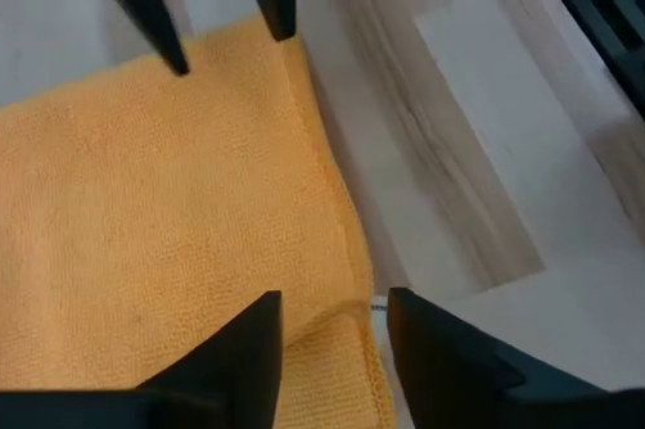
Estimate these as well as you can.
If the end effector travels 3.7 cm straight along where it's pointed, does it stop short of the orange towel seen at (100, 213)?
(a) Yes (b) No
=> (a) Yes
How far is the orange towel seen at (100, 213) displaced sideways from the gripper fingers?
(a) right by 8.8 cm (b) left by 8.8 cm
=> (b) left by 8.8 cm
